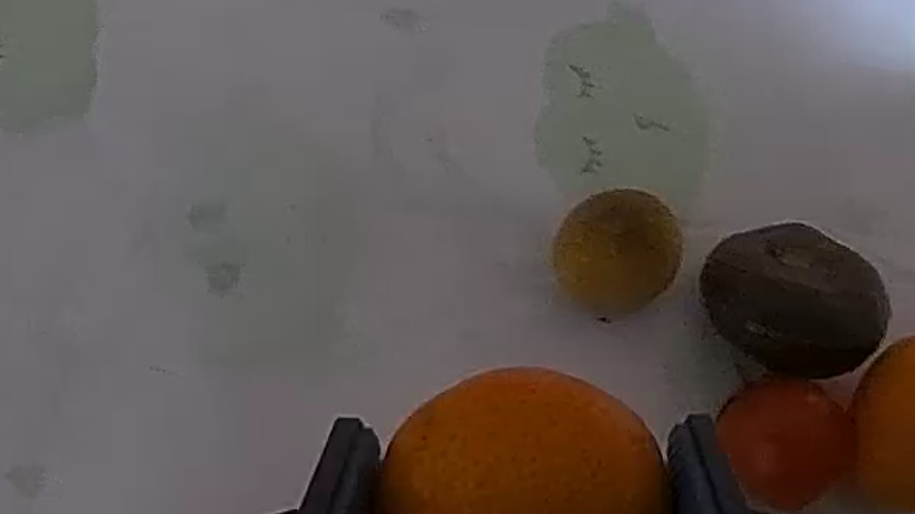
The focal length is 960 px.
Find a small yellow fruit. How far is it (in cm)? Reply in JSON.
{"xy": [613, 257], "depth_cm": 19.3}
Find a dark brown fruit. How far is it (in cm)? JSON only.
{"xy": [785, 291], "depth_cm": 19.0}
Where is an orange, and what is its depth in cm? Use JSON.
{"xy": [519, 488], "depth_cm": 10.6}
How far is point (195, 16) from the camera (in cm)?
22.1
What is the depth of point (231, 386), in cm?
18.0
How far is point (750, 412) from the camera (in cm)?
18.4
